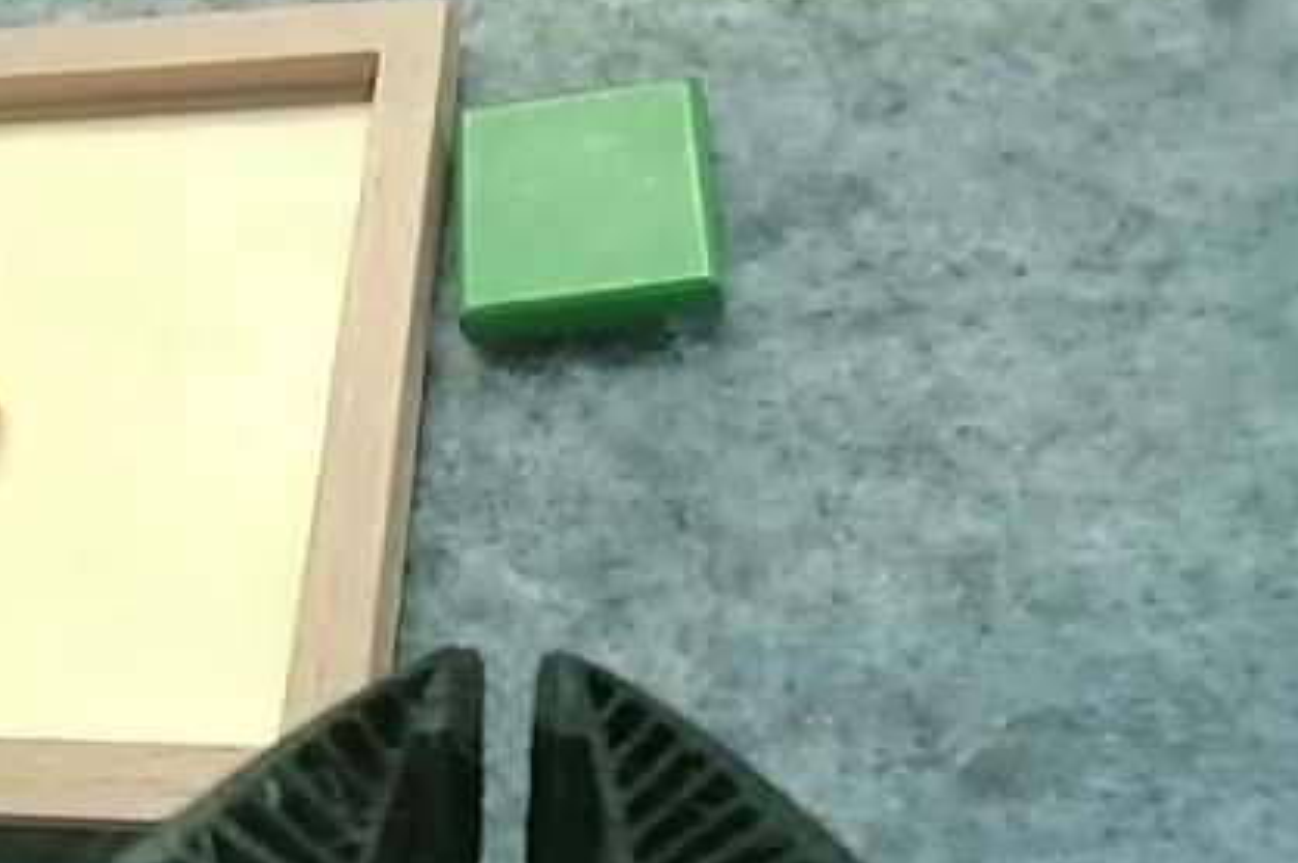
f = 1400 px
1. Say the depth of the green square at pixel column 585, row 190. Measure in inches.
7.4 in.
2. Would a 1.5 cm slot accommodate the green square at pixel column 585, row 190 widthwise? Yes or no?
No
